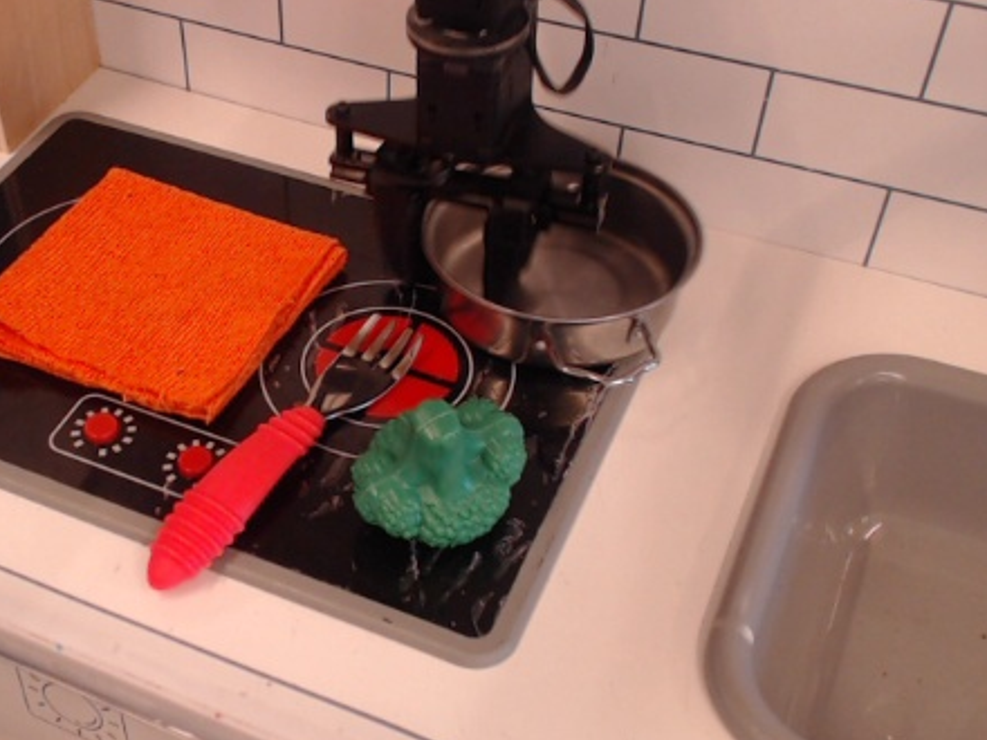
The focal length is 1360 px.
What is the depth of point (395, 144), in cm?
49.2
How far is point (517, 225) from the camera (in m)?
0.48
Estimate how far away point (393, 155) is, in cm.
48.8
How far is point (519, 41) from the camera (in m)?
0.44
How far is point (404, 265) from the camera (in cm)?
51.3
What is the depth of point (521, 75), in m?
0.47
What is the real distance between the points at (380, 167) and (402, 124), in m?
0.02
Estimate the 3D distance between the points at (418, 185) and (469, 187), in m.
0.02
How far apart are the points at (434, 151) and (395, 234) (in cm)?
4.2
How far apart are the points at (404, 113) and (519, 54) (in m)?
0.05
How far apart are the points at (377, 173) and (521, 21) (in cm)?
7.7
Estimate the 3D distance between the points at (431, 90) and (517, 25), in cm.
3.5
